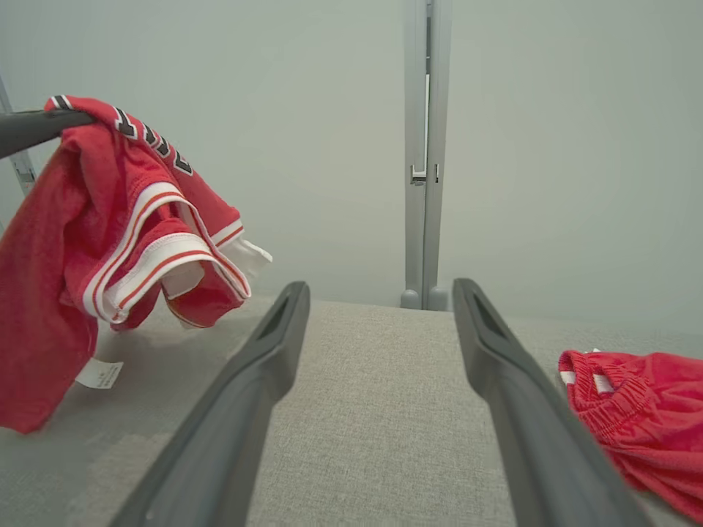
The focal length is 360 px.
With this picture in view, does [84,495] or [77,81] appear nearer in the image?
[84,495]

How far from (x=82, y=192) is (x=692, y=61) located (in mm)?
767

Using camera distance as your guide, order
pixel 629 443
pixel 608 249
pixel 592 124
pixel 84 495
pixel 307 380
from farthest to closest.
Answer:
pixel 608 249 → pixel 592 124 → pixel 307 380 → pixel 84 495 → pixel 629 443

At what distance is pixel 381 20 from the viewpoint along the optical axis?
56.9 cm

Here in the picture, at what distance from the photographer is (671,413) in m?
0.218

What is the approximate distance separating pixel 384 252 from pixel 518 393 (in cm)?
66.4

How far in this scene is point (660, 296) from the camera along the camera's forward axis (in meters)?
0.623

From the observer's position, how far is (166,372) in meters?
0.355

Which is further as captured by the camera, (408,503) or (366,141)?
(366,141)

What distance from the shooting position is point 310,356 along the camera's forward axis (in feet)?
1.193

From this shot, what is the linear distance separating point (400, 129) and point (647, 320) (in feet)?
1.922

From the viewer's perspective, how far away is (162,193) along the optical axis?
24.1 cm

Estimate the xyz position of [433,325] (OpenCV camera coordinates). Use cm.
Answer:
(9.6, 7.3, 41.9)

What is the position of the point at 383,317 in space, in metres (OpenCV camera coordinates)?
(0.039, 0.066, 0.440)

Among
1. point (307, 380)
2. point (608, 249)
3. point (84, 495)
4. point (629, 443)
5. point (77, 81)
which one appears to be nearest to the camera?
point (629, 443)

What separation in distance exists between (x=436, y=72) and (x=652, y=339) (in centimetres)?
49.2

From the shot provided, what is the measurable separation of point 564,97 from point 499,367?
637 mm

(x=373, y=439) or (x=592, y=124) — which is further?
(x=592, y=124)

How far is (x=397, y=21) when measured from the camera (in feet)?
1.854

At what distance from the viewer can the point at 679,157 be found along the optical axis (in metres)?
0.536

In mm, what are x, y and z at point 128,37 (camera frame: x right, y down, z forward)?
(-434, -440, 693)

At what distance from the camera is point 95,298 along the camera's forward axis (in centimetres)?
23.3

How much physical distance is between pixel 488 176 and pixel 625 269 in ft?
0.997
